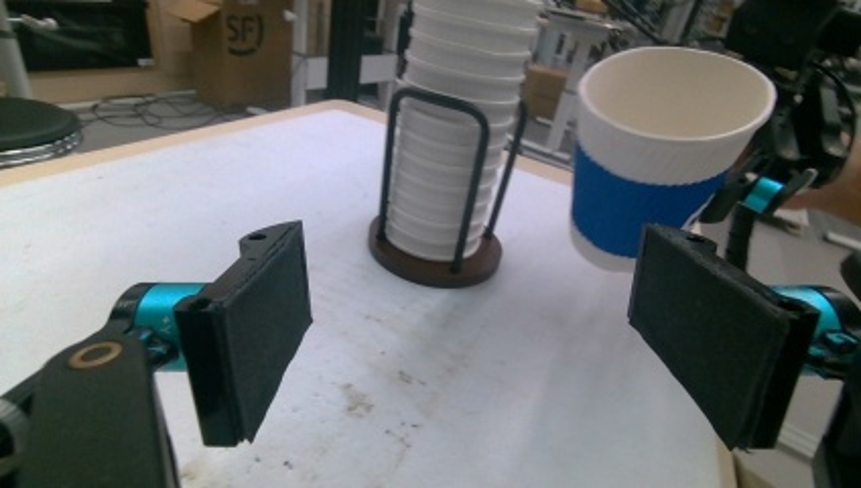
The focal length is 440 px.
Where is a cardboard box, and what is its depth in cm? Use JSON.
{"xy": [545, 78], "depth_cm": 310.6}
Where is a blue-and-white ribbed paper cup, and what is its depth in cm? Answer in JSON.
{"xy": [677, 104], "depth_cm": 20.6}
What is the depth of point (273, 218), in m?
0.36
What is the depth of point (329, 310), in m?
0.28
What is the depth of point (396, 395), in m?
0.23
